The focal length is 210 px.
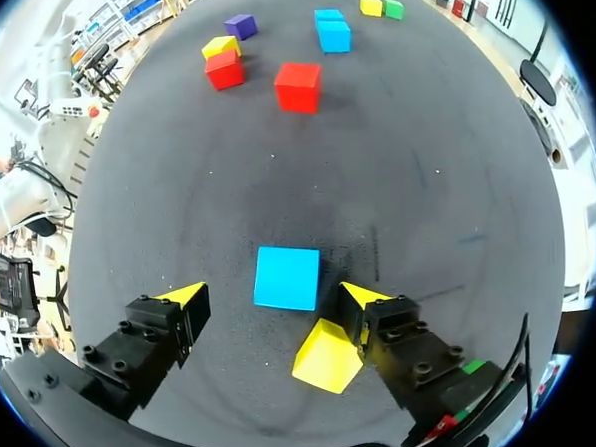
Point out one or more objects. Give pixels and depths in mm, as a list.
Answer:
- lone blue cube (287, 278): 96 mm

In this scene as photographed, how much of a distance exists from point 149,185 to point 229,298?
12.4 cm

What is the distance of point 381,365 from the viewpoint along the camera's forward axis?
57mm

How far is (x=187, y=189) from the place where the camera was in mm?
147

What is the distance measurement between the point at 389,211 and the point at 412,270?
0.042 metres

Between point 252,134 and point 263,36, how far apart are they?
0.177m

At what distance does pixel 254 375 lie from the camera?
4.43 inches

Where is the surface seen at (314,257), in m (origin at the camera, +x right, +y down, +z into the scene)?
(0.008, 0.016, 0.097)

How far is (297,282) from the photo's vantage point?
9.5cm

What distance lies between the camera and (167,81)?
19.1 cm

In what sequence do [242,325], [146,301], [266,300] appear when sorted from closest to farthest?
[146,301] → [266,300] → [242,325]

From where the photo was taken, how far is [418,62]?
0.530ft

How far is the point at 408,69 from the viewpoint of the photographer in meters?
0.159

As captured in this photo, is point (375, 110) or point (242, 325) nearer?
point (242, 325)

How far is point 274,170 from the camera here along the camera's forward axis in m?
0.144

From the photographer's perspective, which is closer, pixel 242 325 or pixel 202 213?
pixel 242 325

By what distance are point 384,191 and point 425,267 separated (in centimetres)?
5.9

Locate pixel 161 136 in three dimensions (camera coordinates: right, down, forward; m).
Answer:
(-0.135, -0.086, 0.166)
